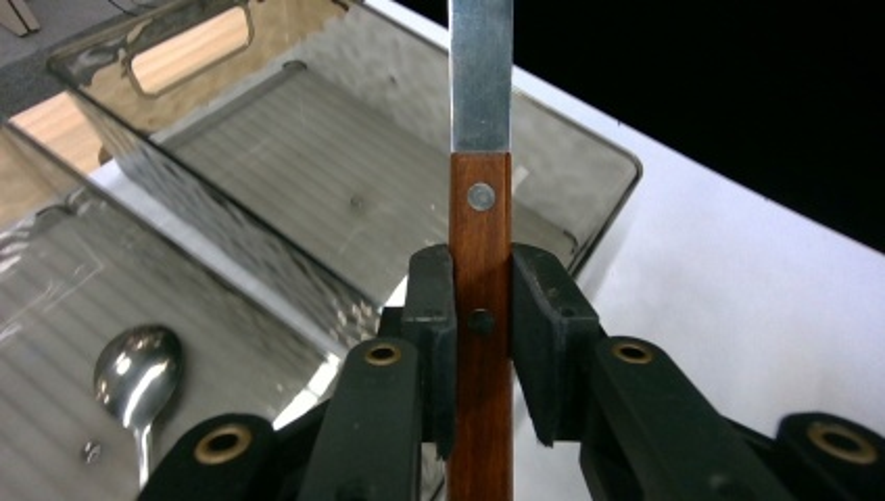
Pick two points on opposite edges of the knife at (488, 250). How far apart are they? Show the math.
Actual size ≈ 1.2 cm
Opposite edges: (449, 250), (510, 250)
Size in pixels = 510 - 449 = 61 px
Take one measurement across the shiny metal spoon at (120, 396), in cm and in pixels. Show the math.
Actual size ≈ 3.2 cm
Opposite edges: (95, 388), (160, 409)
Size in pixels = sqrt((160 - 95)^2 + (409 - 388)^2) = 68 px
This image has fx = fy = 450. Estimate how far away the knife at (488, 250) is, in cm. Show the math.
Depth = focal length * actual size / size in pixels = 450 * 1.2 / 61 = 8.9 cm
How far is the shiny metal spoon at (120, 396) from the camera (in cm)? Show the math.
Depth = focal length * actual size / size in pixels = 450 * 3.2 / 68 = 21.2 cm
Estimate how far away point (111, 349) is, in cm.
21.5
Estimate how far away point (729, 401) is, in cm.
25.5
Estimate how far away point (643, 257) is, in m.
0.299
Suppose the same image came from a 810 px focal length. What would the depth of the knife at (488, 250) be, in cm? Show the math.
Depth = focal length * actual size / size in pixels = 810 * 1.2 / 61 = 15.9 cm
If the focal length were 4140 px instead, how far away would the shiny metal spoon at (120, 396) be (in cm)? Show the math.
Depth = focal length * actual size / size in pixels = 4140 * 3.2 / 68 = 194.8 cm
